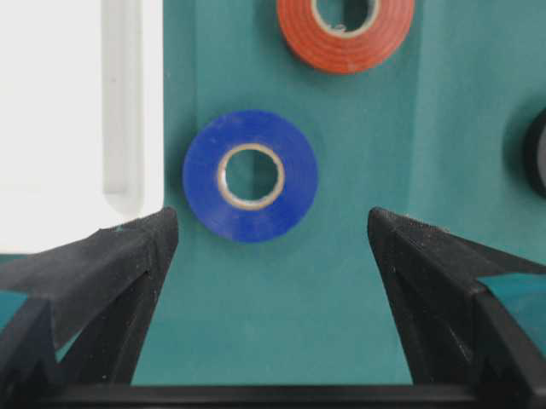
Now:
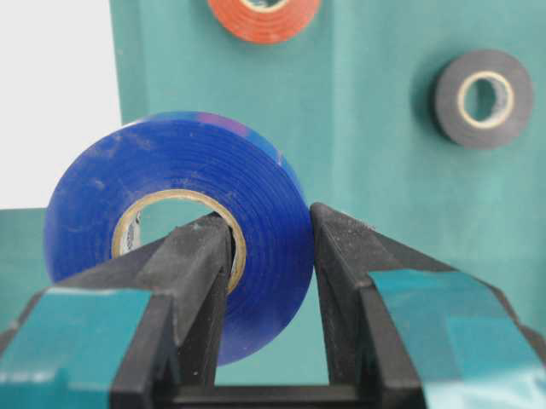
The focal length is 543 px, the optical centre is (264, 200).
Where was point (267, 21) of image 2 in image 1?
[345, 49]
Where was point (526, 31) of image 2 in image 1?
out of view
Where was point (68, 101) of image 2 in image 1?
[103, 127]
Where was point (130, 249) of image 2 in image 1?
moved
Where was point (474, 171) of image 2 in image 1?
out of view
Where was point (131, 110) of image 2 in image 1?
[176, 142]
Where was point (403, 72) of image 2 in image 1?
[497, 117]
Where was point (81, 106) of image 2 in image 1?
[118, 134]
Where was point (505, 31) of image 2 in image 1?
out of view
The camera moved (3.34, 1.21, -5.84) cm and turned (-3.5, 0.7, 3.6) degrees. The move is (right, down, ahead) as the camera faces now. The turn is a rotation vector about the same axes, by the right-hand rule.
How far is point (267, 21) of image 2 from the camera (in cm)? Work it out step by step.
Match in image 1: (345, 49)
Lens distortion: small
Without the rotation = (345, 49) rotated by (3.5, -0.7, -3.6) degrees = (329, 8)
Disparity in x = 329 - 267 = 62 px
Pixels from centre = 329 - 264 = 65 px
Depth = (focal length · move right - pixels from centre · move ahead) / disparity = (543 · 3.34 - 65 · (-5.84)) / 62 = (1813.62 - (-379.6)) / 62 = 2193.22 / 62 = 35.4 cm
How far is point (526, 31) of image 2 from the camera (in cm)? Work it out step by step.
Match in image 1: out of view, so can't triangulate
Estimated depth ≈ 37.3 cm
